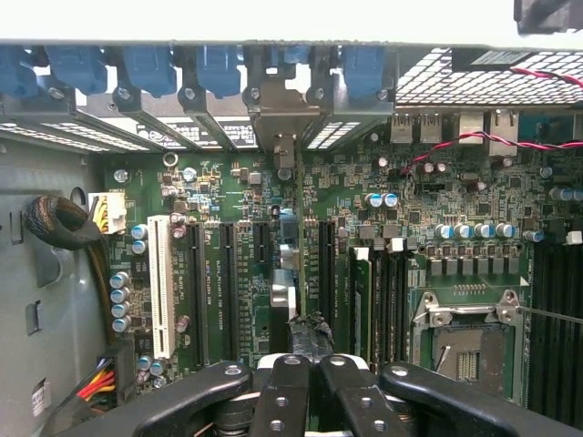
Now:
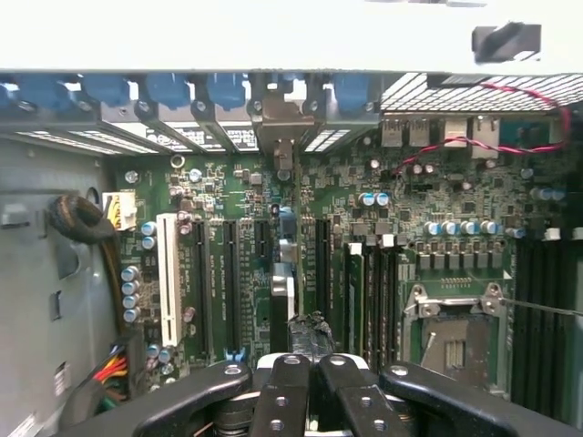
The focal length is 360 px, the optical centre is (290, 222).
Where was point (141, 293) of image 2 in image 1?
[132, 301]
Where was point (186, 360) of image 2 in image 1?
[180, 372]
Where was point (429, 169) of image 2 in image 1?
[441, 168]
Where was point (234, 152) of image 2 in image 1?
[231, 149]
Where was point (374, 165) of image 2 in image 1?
[382, 163]
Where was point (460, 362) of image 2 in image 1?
[473, 375]
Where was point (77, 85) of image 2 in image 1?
[47, 68]
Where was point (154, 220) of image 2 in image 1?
[145, 223]
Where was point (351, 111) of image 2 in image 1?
[362, 99]
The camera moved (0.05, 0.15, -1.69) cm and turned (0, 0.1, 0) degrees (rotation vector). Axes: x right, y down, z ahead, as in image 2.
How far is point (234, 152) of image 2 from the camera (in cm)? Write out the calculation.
Same point in image 1: (231, 149)
Lens distortion: small
With the camera's turn undone = (231, 149) rotated by (0, -0.1, 0) degrees = (230, 149)
Disparity in x = 230 − 234 = -4 px, too small to triangulate
Depth by eye ≈ 23.4 cm
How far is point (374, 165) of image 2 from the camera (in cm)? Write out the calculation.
Same point in image 1: (382, 163)
Lens distortion: small
With the camera's turn undone = (382, 163) rotated by (0, -0.1, 0) degrees = (381, 163)
Disparity in x = 381 − 374 = 7 px, too small to triangulate
Depth by eye ≈ 23.0 cm
